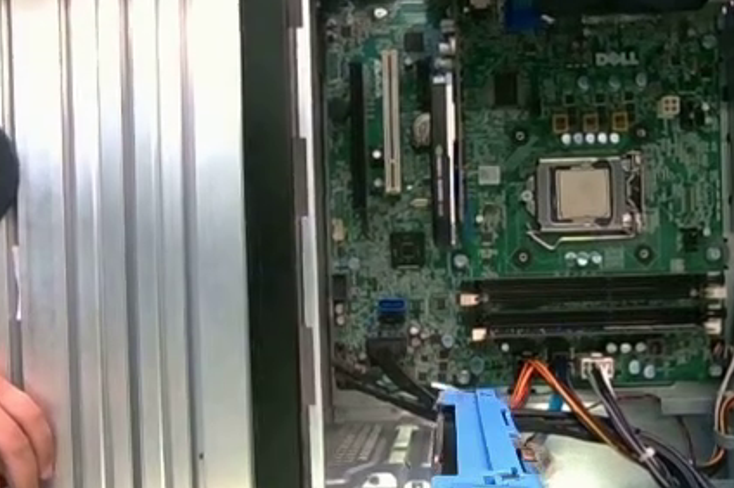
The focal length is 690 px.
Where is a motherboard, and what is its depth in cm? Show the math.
Location: (527, 198)
Endpoints: (329, 191), (724, 191)
Size in the image = 724 - 329 = 395 px
Real size ≈ 24.4 cm
Distance from the camera = focal length × real size / size in the image = 690 × 24.4 / 395 = 42.6 cm
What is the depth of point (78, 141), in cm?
44.4
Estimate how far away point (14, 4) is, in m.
0.442
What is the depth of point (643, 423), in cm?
43.2
